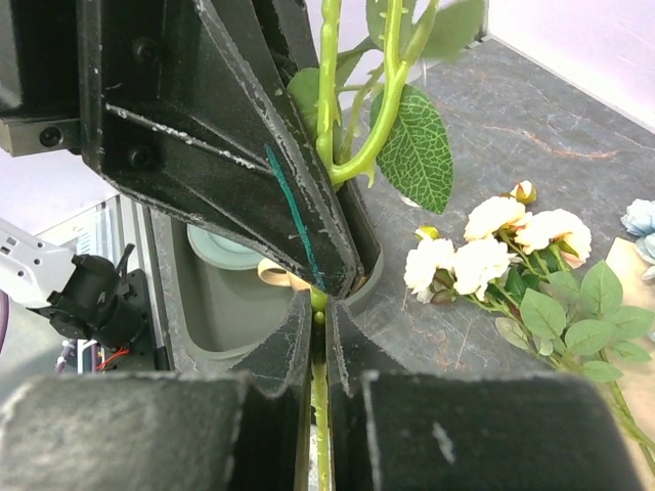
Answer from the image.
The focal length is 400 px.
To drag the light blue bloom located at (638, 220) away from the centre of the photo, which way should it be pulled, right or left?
right
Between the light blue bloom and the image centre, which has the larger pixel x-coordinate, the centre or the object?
the object
